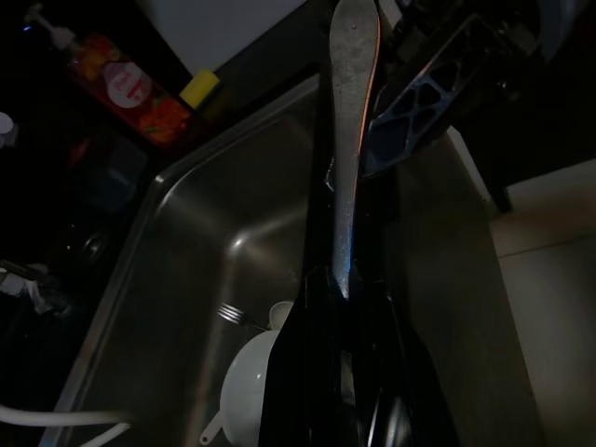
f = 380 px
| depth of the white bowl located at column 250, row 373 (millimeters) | 531 |
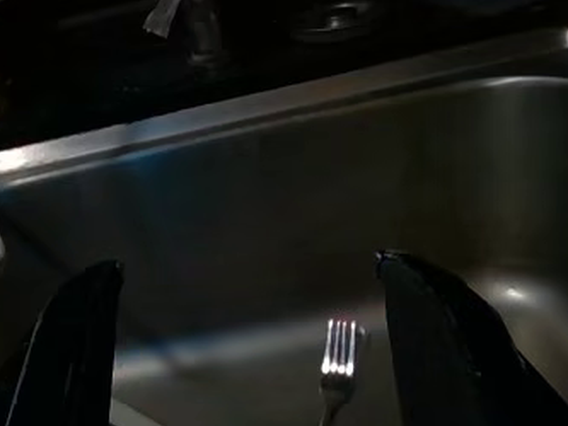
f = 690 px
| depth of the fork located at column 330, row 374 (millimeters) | 500 |
